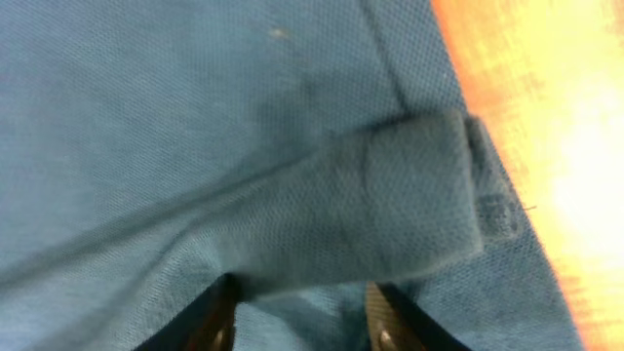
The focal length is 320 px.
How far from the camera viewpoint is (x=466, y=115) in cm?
7.5

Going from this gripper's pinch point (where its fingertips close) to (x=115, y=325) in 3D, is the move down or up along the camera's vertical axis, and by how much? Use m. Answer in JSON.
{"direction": "down", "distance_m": 0.021}

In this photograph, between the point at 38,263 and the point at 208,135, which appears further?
the point at 38,263

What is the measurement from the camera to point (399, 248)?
0.08 metres

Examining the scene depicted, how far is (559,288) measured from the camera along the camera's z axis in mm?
85

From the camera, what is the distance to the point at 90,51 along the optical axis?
0.09m

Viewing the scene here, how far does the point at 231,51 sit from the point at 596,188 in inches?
3.79

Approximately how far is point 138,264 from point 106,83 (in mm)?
59

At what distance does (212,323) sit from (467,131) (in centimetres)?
7.4

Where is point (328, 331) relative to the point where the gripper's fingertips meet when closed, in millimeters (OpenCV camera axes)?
(6, 16, 7)

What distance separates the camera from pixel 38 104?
0.10 meters

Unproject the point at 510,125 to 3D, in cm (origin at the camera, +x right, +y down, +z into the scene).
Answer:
(4.8, -1.2, 7.5)

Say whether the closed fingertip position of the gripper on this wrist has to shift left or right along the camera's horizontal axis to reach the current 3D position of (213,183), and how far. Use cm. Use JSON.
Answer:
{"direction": "left", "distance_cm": 2.8}

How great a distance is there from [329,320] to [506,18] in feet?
0.31

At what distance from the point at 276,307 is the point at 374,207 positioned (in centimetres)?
4.8

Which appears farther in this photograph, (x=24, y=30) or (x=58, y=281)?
(x=58, y=281)

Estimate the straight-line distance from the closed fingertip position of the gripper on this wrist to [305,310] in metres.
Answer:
0.01

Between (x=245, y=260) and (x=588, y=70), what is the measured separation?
0.10 m

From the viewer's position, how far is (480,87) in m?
0.07

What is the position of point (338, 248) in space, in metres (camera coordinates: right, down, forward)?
(0.008, 0.020, 0.087)

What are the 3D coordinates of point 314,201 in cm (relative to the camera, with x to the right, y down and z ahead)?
(0.1, 0.7, 8.5)

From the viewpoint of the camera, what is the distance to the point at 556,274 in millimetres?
86

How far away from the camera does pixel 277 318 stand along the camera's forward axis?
0.340 ft

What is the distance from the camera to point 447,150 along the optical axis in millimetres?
75
